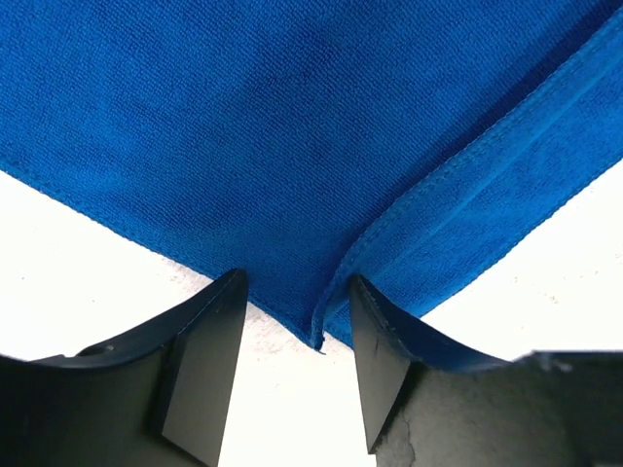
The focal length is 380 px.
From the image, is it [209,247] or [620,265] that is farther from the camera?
[620,265]

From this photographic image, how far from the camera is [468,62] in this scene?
0.398ft

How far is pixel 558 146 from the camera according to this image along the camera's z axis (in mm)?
143

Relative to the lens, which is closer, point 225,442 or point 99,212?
point 99,212

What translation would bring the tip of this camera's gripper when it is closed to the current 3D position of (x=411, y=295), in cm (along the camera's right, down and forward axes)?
(5.0, 0.8, 1.8)

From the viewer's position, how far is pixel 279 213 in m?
0.141

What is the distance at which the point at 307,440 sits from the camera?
0.219m

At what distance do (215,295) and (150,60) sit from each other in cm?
7.2

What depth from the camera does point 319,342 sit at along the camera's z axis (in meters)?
0.170

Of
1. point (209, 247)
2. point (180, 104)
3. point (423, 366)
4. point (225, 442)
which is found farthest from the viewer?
point (225, 442)

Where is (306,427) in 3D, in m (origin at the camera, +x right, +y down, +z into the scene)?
(-0.002, 0.106, 0.213)

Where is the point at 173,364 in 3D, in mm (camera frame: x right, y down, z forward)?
(-28, 26, 77)

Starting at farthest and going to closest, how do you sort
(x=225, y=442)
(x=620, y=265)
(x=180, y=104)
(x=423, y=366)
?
(x=225, y=442)
(x=620, y=265)
(x=180, y=104)
(x=423, y=366)

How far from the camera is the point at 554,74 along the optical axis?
12.4 centimetres

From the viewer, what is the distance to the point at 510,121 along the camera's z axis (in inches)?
5.14

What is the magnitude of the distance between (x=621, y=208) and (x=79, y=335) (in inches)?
9.49

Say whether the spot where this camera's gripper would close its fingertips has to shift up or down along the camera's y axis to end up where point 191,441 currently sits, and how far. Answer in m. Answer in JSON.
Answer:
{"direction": "down", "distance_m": 0.030}

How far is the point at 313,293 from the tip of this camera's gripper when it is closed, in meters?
0.014

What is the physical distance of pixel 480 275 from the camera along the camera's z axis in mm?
169

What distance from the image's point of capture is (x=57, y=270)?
148 mm

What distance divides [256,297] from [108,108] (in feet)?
0.284

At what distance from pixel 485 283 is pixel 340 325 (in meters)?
0.070

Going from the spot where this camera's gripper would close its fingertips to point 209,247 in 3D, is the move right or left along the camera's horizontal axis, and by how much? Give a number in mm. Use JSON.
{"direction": "left", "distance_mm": 33}

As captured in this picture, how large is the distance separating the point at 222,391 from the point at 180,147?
0.080m

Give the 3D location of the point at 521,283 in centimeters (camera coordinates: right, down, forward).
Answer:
(10.0, 2.1, 17.9)

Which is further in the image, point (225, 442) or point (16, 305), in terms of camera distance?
point (225, 442)

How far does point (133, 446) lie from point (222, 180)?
0.088 metres
